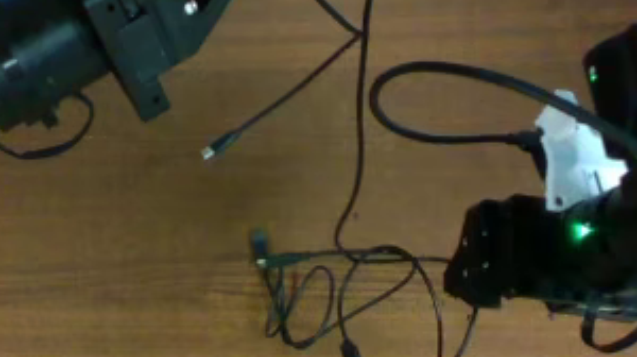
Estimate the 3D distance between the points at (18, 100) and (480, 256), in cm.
32.3
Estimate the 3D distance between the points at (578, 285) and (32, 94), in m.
0.351
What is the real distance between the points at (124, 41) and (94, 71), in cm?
2.9
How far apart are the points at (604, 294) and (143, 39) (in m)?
0.328
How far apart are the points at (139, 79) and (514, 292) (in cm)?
29.5
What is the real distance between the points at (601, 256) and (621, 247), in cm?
1.7
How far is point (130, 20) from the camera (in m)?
0.376
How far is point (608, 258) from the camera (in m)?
0.540
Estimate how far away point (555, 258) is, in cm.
57.9
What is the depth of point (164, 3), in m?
0.410
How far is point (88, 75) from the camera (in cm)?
40.7
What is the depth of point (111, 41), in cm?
37.2
